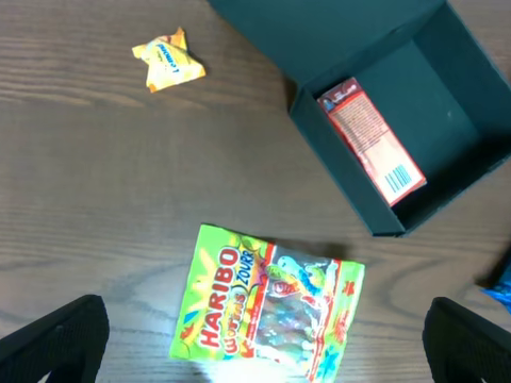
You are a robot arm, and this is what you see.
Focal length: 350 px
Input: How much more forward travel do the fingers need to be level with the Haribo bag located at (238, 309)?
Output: 20.2 cm
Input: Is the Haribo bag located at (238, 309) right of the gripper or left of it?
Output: Left
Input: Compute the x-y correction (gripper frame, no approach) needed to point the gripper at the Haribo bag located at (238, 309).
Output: Left 2.6 cm and down 19.9 cm
